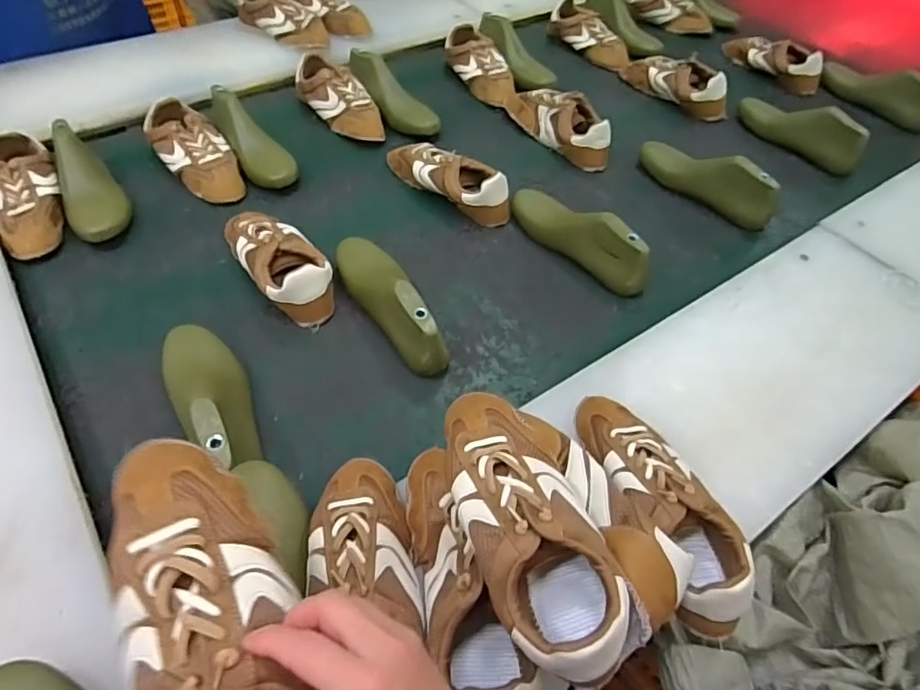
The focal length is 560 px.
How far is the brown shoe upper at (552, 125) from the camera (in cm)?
102.6
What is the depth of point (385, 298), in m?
0.688
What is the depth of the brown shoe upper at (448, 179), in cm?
90.3
